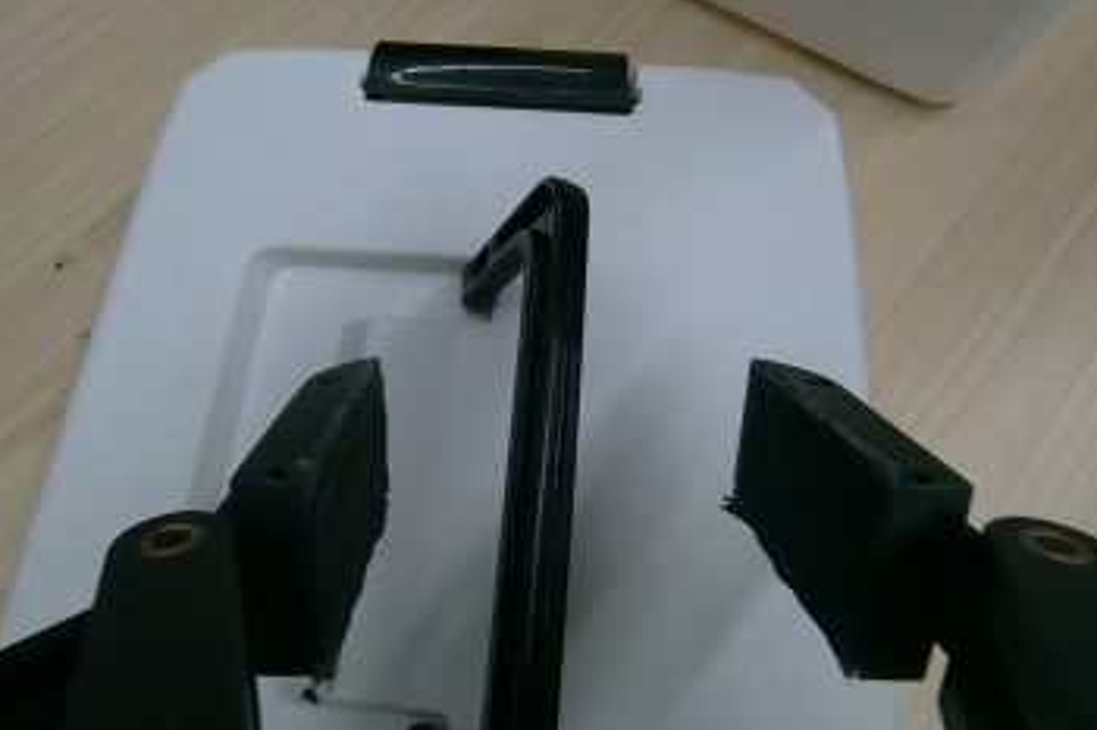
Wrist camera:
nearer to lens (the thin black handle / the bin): thin black handle
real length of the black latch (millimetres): 69
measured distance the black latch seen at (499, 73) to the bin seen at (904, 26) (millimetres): 109
